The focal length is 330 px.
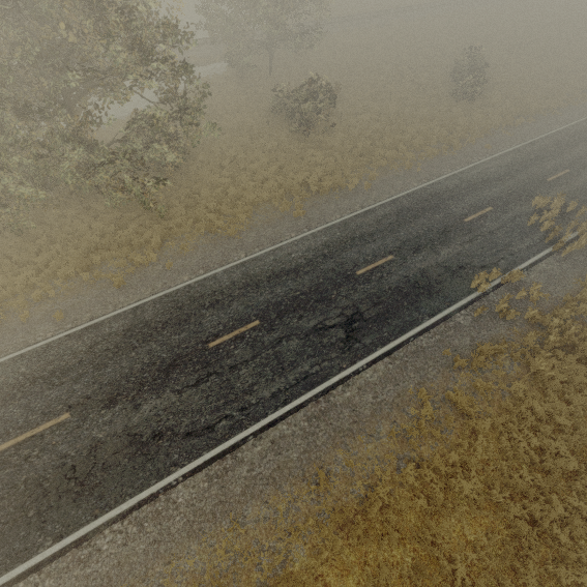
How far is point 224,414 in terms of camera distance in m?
11.5

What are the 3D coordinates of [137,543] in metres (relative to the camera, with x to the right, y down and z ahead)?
(-4.48, 7.13, 9.45)

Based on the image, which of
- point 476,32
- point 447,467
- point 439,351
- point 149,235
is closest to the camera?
point 447,467

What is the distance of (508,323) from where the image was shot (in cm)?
1440

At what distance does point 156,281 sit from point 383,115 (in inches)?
860

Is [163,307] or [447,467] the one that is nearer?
[447,467]

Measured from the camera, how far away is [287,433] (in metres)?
11.4

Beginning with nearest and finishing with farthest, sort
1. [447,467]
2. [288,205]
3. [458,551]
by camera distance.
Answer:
1. [458,551]
2. [447,467]
3. [288,205]

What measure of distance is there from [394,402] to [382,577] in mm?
4987

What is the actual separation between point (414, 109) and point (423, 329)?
21.0 m

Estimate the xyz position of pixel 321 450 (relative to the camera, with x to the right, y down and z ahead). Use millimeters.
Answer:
(914, 5218, 11096)

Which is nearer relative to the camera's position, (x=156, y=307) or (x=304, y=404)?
(x=304, y=404)

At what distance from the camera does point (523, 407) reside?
11.8 metres

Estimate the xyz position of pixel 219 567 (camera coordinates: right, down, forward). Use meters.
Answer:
(-2.04, 7.57, 9.20)

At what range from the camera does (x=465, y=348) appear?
13608 millimetres

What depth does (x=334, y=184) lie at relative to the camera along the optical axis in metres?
19.5

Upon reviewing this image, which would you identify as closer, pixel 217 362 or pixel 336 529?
pixel 336 529

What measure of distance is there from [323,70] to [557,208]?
77.5 feet

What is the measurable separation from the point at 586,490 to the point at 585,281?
31.2 ft

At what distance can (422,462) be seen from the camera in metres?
10.8
